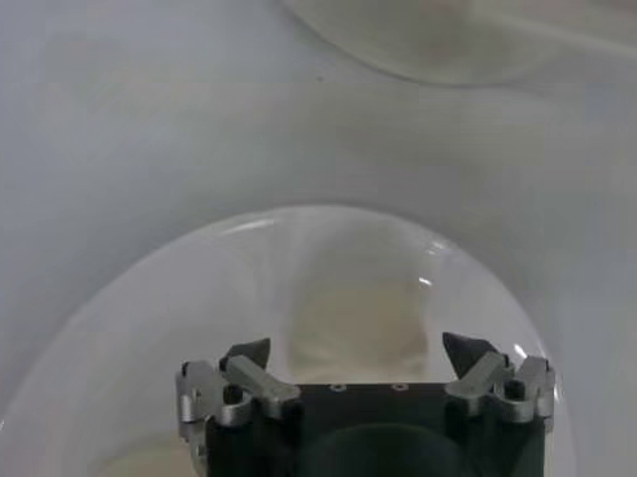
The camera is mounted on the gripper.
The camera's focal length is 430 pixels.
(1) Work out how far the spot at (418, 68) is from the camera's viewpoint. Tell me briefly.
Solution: 27.2 centimeters, roughly.
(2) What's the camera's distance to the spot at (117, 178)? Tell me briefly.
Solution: 23.4 centimeters or so.
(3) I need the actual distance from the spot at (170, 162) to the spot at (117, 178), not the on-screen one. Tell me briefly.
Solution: ~2.9 centimeters
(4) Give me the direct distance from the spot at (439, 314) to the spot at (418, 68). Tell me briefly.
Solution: 15.6 centimeters
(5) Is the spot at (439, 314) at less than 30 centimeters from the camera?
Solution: yes
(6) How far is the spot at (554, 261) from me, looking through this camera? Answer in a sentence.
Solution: Its depth is about 28.7 centimeters.
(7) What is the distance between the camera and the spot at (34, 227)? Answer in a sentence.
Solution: It's 22.4 centimeters away.
